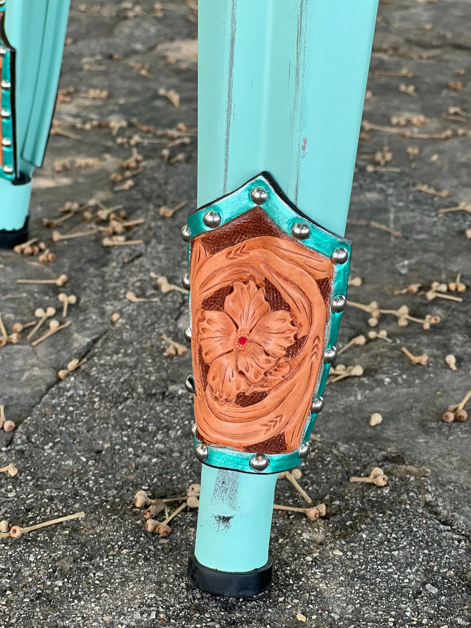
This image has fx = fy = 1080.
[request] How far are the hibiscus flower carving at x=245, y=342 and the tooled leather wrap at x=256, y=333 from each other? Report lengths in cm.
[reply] Looks like 0.5 centimeters.
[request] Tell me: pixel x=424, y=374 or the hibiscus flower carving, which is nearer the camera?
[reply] Looks like the hibiscus flower carving.
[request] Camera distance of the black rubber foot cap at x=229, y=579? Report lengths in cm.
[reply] About 43.4 centimeters.
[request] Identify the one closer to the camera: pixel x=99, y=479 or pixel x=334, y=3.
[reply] Pixel x=334, y=3.
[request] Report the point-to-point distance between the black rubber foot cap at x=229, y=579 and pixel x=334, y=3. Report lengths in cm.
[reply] About 22.6 centimeters, straight-line.
